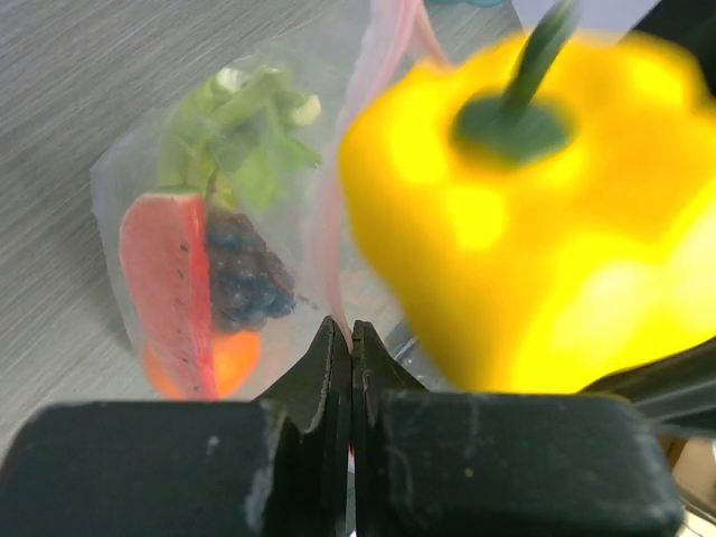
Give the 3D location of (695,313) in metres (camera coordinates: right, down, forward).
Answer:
(0.061, 0.008, 0.079)

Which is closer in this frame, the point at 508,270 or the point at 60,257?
the point at 508,270

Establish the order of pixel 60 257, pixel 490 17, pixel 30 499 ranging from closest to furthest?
pixel 30 499 < pixel 60 257 < pixel 490 17

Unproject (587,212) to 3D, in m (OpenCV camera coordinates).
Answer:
(0.040, -0.010, 0.076)

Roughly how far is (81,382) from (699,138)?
0.437m

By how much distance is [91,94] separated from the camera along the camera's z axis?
356mm

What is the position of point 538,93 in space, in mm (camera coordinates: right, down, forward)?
(35, -34, 84)

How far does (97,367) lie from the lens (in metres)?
0.378

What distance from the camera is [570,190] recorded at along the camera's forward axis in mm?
78

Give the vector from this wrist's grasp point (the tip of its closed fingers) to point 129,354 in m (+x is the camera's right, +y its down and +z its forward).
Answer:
(-0.203, 0.056, 0.241)

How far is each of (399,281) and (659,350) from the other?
52mm

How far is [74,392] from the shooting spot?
370mm

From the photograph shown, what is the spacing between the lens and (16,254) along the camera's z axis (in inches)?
13.42

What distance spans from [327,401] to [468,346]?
0.091 feet

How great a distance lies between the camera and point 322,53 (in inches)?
17.70

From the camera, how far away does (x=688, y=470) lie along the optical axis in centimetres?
109.1

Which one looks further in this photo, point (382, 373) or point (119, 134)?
point (119, 134)

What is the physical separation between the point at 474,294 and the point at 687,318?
0.040 metres

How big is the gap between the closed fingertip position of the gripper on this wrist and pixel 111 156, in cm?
31.8

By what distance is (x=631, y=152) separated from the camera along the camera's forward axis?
3.03 inches

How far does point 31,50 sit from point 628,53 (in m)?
0.413

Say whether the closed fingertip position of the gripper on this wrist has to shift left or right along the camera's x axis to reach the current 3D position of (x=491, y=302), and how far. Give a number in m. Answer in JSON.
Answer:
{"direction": "right", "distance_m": 0.027}

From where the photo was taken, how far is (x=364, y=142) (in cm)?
8.8

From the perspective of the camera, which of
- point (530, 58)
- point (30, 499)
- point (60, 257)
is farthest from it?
point (60, 257)

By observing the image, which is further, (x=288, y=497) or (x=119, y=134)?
(x=119, y=134)

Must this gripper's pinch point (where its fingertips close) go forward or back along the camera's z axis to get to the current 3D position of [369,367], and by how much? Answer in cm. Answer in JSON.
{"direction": "back", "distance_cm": 5.2}

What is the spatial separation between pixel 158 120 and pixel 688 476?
1381mm
